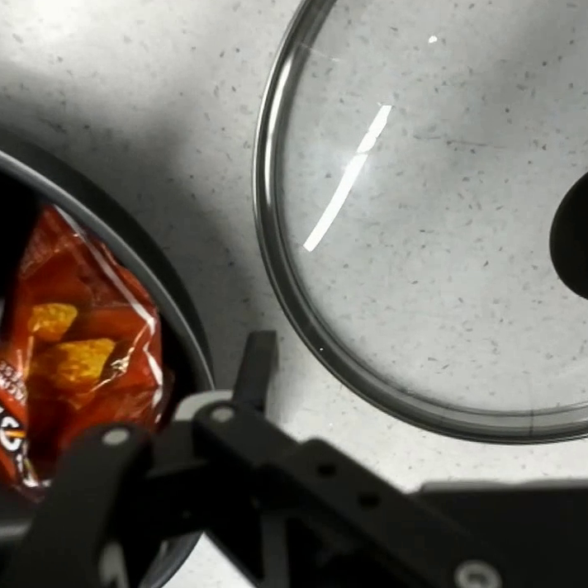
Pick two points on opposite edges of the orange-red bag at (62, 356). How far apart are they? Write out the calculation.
True size ≈ 7.6 cm
Edge pixels: (0, 335), (167, 392)
Apparent size = sqrt((167 - 0)^2 + (392 - 335)^2) = 176 px
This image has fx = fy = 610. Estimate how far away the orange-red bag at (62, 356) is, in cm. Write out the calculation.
Depth = focal length * true size / apparent size = 610 * 7.6 / 176 = 26.3 cm
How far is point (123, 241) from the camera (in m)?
0.214
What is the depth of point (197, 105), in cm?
25.6
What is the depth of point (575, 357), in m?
0.319
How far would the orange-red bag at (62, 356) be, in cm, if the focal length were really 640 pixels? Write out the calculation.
Depth = focal length * true size / apparent size = 640 * 7.6 / 176 = 27.6 cm
